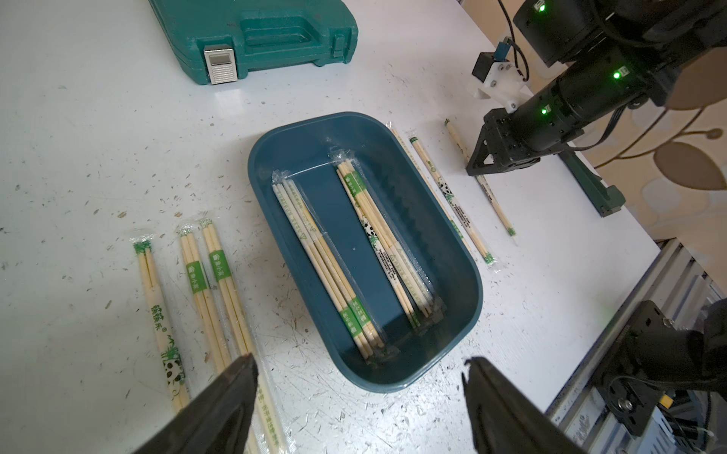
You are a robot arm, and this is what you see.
In this wrist-cam shot, is the smooth plastic tray at pixel column 294, row 148 right of the fingers?
Answer:
Nope
In this wrist-cam shot, is the green tool case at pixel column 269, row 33 right of the fingers?
Answer:
Nope
Ignoring left-right and up-down, how far ahead of the fingers along the gripper's pointing direction is the green tool case (centimeters)? No need to be exact. Digits only.
Answer:
36
if the hand moves 35 cm straight ahead, does it still fall short of the smooth plastic tray at pixel column 294, row 148
Answer:
Nope
